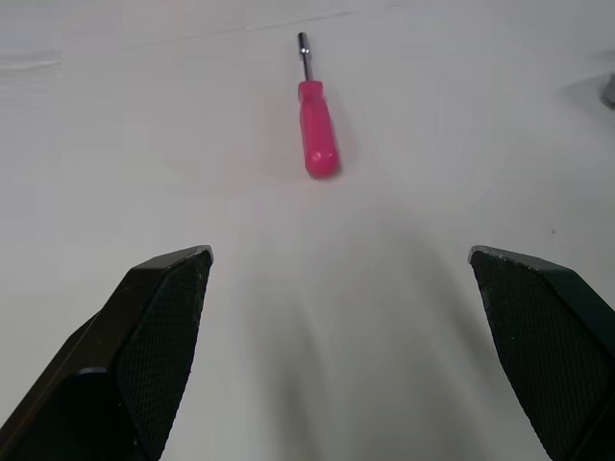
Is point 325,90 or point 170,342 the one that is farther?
point 325,90

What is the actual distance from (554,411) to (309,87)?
22.7cm

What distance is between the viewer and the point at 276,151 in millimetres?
237

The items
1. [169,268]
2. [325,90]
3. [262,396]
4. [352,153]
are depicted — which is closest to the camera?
[169,268]

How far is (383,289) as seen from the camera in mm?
177

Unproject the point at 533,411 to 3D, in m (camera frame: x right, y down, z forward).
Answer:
(0.045, 0.036, 0.074)

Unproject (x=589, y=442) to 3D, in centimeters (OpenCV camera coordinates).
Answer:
(4.6, 3.5, 6.0)

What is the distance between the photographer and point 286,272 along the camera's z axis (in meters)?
0.182

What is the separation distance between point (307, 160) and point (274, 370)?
0.120 meters

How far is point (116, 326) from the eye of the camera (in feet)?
0.198

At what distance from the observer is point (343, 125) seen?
0.831 feet

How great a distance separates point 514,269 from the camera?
0.081 m

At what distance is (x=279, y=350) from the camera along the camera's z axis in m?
0.160

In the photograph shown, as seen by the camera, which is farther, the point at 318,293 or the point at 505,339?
the point at 318,293

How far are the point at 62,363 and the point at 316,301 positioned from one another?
0.126 m

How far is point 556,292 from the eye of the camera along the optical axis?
6.8 cm

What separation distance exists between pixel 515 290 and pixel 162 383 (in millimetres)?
74

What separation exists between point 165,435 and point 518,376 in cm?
7.3

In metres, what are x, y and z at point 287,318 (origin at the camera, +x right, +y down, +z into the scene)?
(-0.009, 0.040, 0.169)

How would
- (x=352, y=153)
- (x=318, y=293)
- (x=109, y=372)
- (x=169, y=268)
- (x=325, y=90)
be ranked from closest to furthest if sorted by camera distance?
1. (x=109, y=372)
2. (x=169, y=268)
3. (x=318, y=293)
4. (x=352, y=153)
5. (x=325, y=90)

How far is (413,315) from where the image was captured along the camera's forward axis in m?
0.168

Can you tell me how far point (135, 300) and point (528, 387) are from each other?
0.078m

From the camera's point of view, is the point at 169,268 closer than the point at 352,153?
Yes
